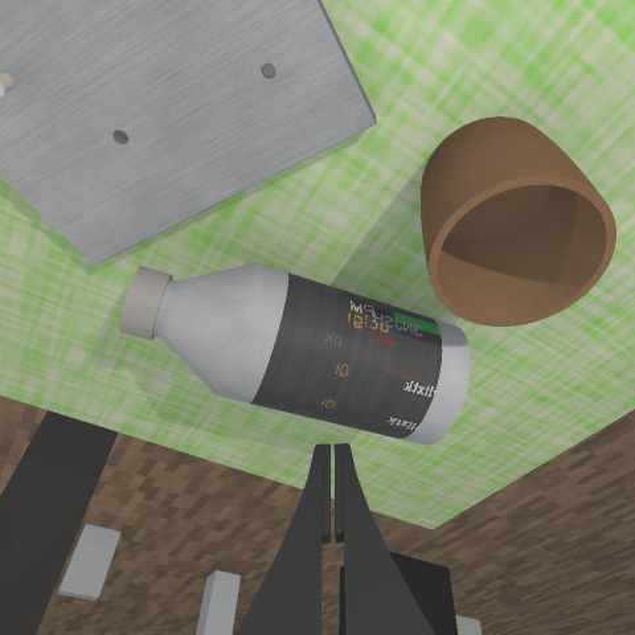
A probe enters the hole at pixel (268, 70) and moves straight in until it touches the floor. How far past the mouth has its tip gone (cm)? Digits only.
0.3
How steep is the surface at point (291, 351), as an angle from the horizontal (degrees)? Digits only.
39
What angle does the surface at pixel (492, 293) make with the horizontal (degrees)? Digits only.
89
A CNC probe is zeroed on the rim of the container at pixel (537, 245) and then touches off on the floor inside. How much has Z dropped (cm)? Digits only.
5.3
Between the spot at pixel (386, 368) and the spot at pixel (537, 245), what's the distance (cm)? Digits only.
8.3
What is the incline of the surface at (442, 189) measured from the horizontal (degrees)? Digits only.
88
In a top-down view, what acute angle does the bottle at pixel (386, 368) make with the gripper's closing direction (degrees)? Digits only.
22
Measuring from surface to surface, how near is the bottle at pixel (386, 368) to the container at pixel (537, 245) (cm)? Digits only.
3.1
